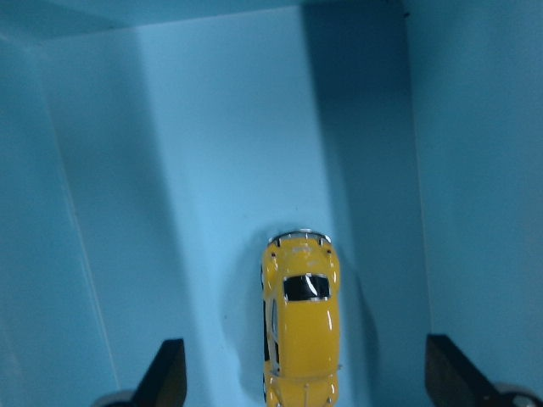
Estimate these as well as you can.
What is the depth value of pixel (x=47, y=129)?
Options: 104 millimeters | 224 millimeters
224 millimeters
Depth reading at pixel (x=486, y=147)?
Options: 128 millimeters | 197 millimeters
197 millimeters
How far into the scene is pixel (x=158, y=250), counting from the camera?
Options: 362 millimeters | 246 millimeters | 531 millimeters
246 millimeters
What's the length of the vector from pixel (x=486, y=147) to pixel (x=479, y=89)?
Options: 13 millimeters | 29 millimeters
29 millimeters
